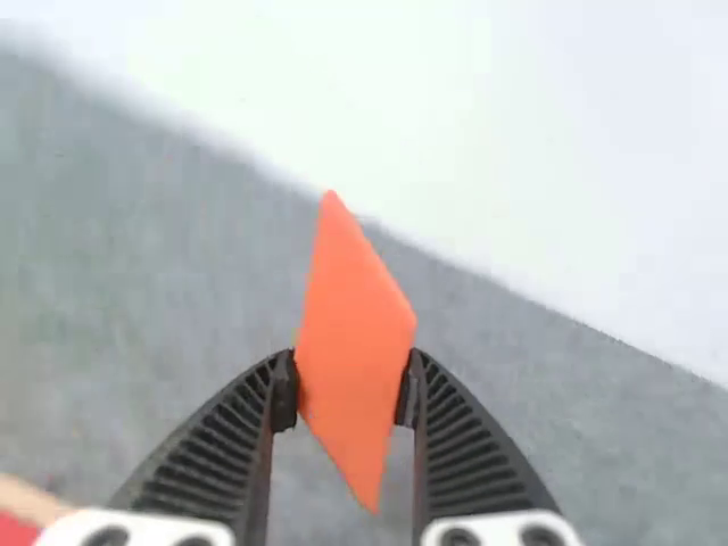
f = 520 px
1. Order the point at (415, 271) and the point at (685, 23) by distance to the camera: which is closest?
The point at (685, 23)
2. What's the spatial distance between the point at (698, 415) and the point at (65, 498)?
0.395 m
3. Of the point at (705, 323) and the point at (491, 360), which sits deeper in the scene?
The point at (705, 323)
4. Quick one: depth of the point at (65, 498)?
0.196 m
